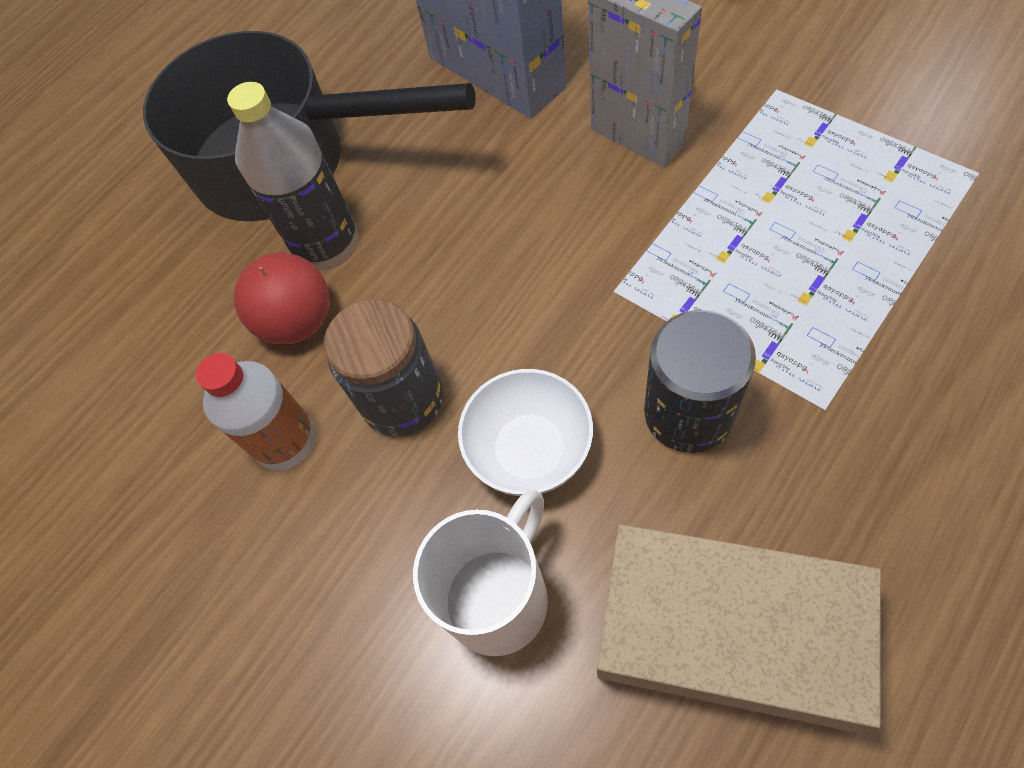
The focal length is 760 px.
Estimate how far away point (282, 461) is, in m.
0.646
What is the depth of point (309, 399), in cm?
68.9
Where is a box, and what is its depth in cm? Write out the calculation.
Location: (744, 628)
Opposite edges: (606, 605), (879, 652)
Apparent size = sqrt((879 - 606)^2 + (652 - 605)^2) = 277 px
Actual size: about 17.5 cm
Depth = focal length * actual size / apparent size = 760 * 17.5 / 277 = 48.0 cm
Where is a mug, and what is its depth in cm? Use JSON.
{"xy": [484, 577], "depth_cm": 59.6}
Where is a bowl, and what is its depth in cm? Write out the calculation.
Location: (525, 431)
Opposite edges: (458, 432), (592, 432)
Apparent size = 592 - 458 = 134 px
Actual size: about 10.8 cm
Depth = focal length * actual size / apparent size = 760 * 10.8 / 134 = 61.3 cm
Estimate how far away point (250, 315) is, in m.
0.661
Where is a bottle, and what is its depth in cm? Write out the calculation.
Location: (255, 411)
Opposite edges: (228, 435), (280, 383)
Apparent size = sqrt((280 - 228)^2 + (435 - 383)^2) = 74 px
Actual size: about 5.5 cm
Depth = focal length * actual size / apparent size = 760 * 5.5 / 74 = 56.5 cm
